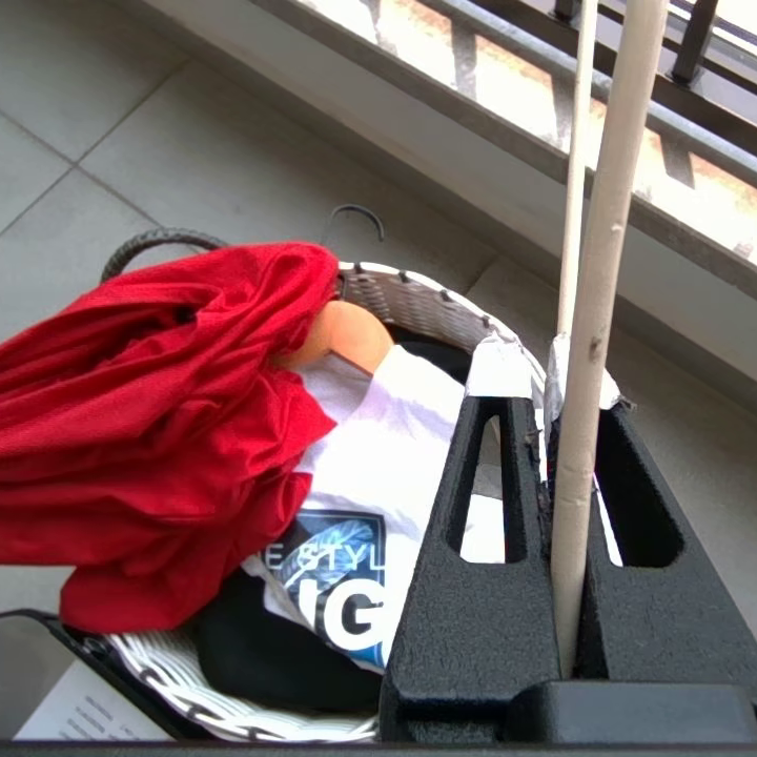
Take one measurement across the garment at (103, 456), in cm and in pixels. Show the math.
Actual span ≈ 21.5 cm
Edges: (38, 325), (184, 618)
Apparent span = sqrt((184 - 38)^2 + (618 - 325)^2) = 327 px
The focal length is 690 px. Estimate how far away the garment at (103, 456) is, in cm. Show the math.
Distance from the camera = focal length * actual span / apparent span = 690 * 21.5 / 327 = 45.4 cm
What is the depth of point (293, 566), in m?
0.455
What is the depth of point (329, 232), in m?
0.951
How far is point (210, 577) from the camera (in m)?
0.459
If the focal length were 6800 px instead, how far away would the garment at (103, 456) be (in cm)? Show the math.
Distance from the camera = focal length * actual span / apparent span = 6800 * 21.5 / 327 = 447.1 cm
